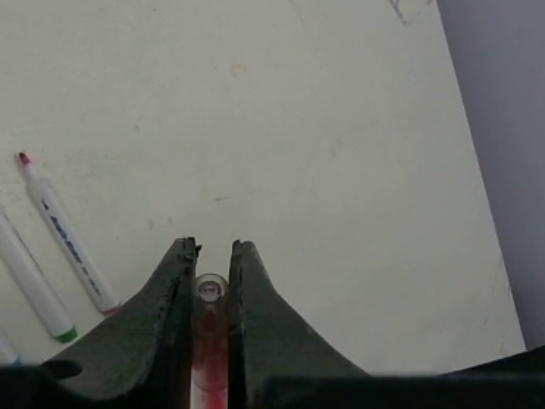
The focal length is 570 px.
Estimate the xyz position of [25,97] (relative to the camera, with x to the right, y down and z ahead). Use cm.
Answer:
(-14.9, -6.4, 33.6)

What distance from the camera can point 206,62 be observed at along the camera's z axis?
0.434 metres

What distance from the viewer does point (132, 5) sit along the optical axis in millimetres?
395

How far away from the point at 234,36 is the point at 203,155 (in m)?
0.109

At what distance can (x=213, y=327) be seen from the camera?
13.1 centimetres

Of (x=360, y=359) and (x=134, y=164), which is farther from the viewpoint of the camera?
(x=360, y=359)

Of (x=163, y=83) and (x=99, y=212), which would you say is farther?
(x=163, y=83)

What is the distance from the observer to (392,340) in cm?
53.9

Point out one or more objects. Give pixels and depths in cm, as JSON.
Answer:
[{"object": "white pens", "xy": [12, 249], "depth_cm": 31.9}]

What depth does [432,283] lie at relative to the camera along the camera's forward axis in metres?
0.595

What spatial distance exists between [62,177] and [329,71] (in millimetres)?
282

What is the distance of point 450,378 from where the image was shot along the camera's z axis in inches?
1.41

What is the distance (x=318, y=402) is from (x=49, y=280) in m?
0.325

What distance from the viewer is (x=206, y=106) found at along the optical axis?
1.405 ft

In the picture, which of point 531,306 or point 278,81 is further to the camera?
point 531,306

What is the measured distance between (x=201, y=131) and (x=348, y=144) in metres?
0.168

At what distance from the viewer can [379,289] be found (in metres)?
0.536

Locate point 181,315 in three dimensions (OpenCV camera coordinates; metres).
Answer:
(-0.016, 0.019, 0.101)
